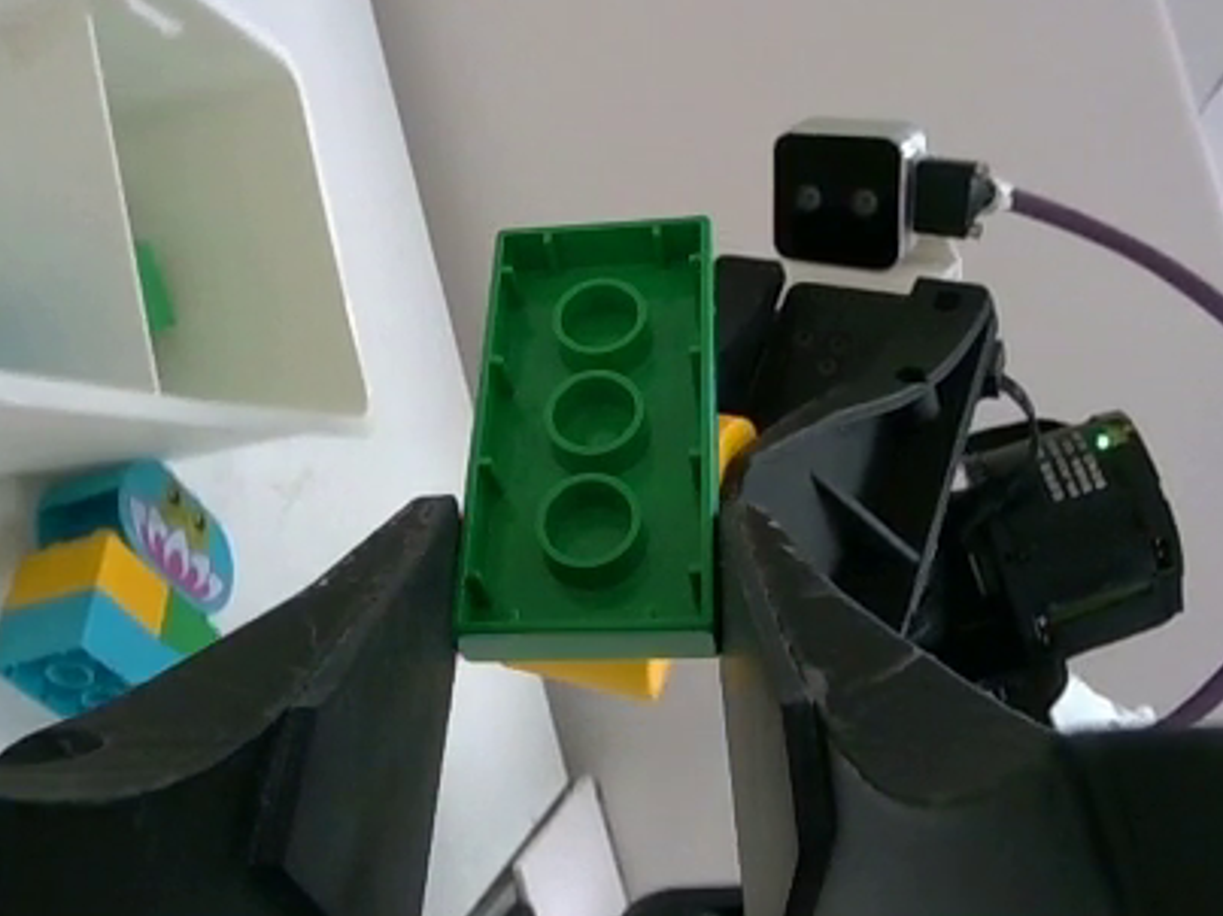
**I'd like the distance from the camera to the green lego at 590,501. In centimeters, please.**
14.5 centimeters

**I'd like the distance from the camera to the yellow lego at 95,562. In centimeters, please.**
34.1 centimeters

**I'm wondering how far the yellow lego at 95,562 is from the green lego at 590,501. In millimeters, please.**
252 millimeters

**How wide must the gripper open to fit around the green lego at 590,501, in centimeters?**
3.0 centimeters

